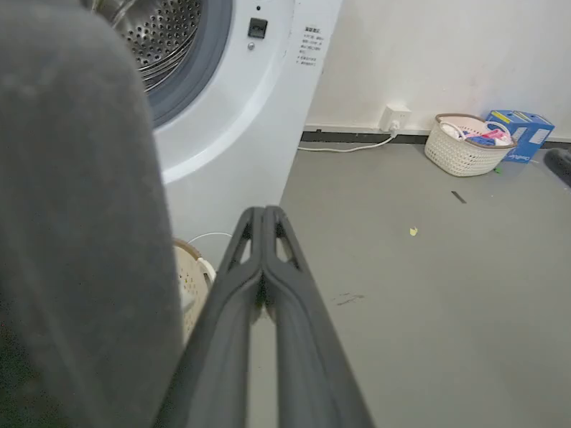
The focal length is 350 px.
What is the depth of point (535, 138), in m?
1.464
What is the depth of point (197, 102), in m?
0.466
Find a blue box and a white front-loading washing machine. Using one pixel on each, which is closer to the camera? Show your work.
Blue box: pixel (529, 128), depth ≈ 142.1 cm
White front-loading washing machine: pixel (223, 12), depth ≈ 40.2 cm
Depths: 40.2 < 142.1
Answer: white front-loading washing machine
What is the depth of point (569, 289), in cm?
94.4
